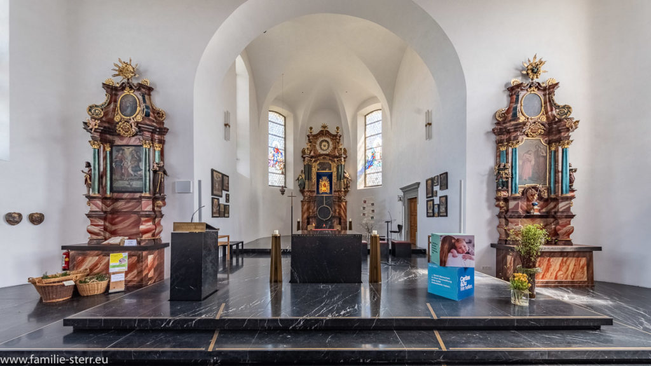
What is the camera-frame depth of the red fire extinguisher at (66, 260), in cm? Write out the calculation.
Edge pixels: (66, 250), (65, 271)
Real size parallel to the image plane ≈ 36.7 cm
Size in pixels = √((66 − 65)² + (271 − 250)²) = 21 px
Focal length ≈ 300 px
Depth = focal length × real size ÷ size in pixels = 300 × 36.7 ÷ 21 = 524.3 cm
